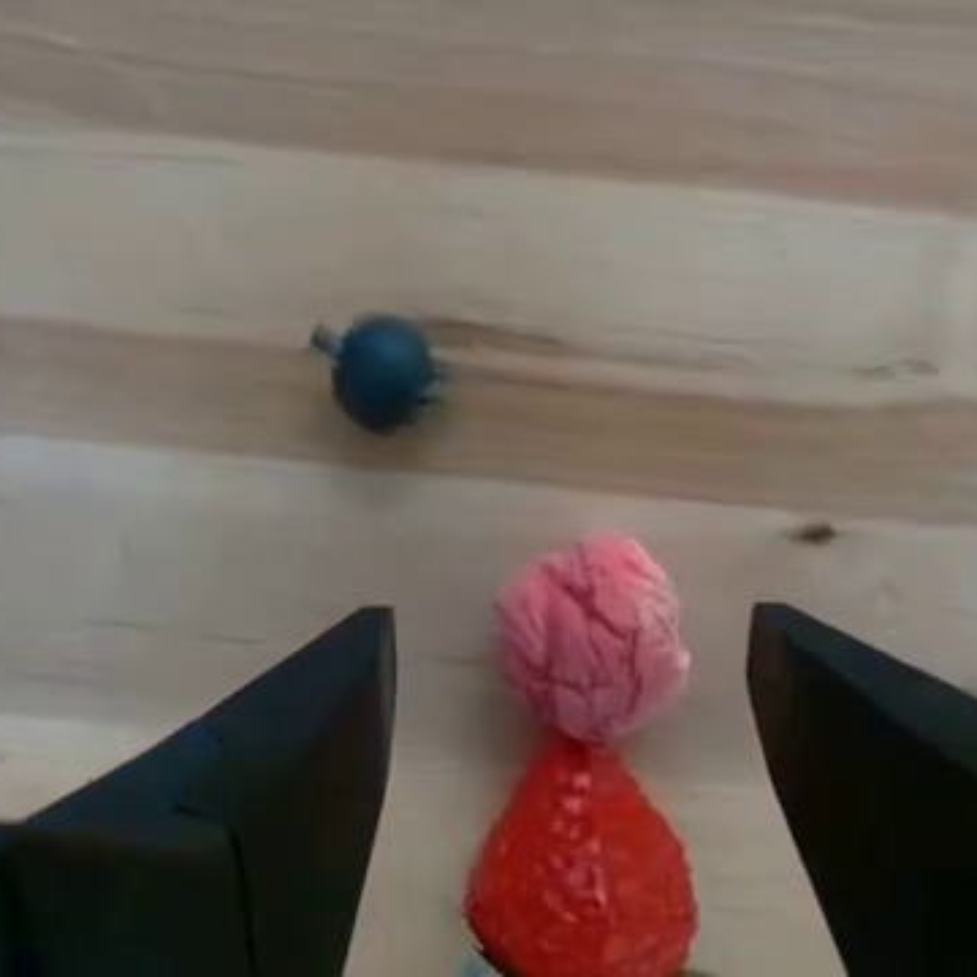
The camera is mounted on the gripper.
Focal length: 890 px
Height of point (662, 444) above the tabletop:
0.000 m
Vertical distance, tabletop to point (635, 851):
0.020 m
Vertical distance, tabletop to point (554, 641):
0.019 m
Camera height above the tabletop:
0.130 m
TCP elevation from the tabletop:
0.025 m
